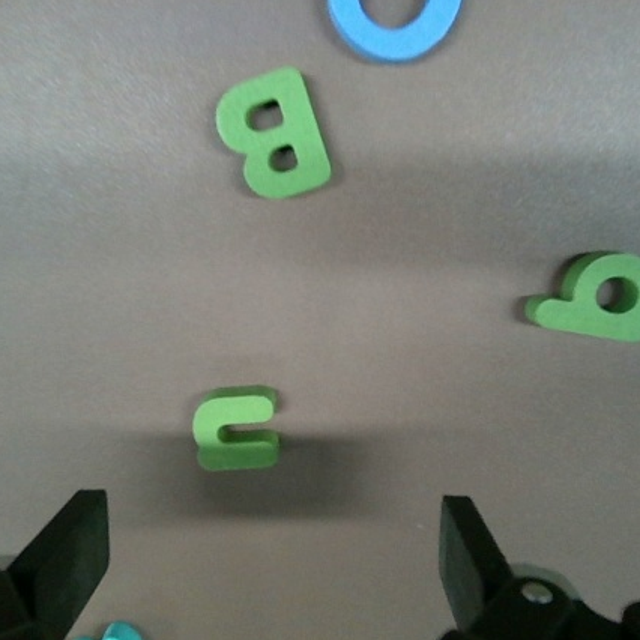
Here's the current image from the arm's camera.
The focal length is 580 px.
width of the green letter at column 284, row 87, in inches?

0.9 inches.

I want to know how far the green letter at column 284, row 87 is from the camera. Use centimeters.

14.8 centimeters.

